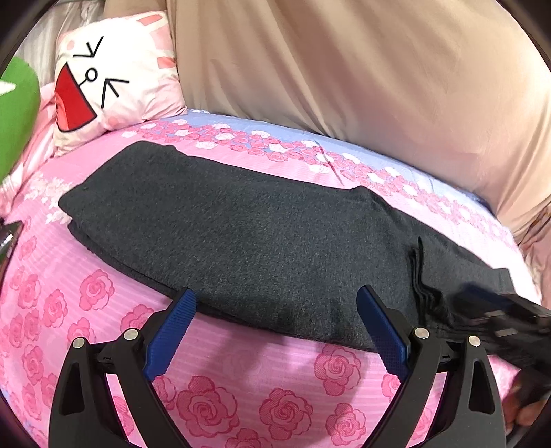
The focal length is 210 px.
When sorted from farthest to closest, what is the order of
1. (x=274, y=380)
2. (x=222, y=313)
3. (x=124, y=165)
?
(x=124, y=165)
(x=222, y=313)
(x=274, y=380)

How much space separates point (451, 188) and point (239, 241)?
63.9 cm

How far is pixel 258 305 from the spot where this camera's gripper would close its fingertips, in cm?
2.1

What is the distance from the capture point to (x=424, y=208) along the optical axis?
0.34 m

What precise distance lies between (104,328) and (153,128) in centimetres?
42.4

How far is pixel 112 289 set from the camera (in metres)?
0.13

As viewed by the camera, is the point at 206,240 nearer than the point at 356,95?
Yes

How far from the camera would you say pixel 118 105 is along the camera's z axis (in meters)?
0.31

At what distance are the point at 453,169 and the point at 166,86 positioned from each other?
775 millimetres

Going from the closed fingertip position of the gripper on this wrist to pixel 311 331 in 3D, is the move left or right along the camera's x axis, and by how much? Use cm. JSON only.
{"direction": "right", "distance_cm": 2.5}

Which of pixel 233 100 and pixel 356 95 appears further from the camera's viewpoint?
pixel 233 100

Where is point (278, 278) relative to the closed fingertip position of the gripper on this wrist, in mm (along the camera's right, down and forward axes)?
(3, 1, 27)

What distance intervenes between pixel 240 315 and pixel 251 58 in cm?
48.9

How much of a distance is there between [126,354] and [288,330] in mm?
104

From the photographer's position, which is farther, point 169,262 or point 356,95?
point 356,95

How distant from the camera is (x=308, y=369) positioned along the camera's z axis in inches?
4.75

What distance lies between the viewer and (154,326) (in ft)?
0.24

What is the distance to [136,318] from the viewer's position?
0.12m

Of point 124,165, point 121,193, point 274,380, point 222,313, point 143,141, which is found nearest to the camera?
point 274,380

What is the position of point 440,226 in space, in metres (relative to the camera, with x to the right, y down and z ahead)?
(0.303, -0.009, 0.304)

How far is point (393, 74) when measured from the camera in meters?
0.28

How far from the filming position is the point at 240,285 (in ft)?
0.48

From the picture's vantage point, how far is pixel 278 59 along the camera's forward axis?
34.1 cm

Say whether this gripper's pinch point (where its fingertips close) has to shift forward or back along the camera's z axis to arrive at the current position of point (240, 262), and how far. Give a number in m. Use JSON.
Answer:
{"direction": "forward", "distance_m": 0.028}

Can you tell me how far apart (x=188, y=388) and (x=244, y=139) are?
392 mm

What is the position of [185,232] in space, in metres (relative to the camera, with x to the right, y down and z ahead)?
(-0.073, 0.001, 0.161)

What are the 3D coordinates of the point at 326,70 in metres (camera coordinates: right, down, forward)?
(0.103, -0.327, 0.333)
